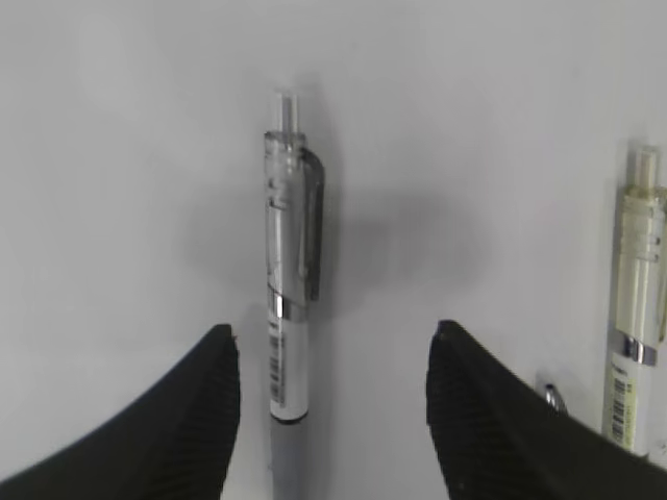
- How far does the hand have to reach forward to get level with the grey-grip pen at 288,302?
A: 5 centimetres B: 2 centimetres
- B
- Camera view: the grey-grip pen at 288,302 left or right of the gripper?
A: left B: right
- A
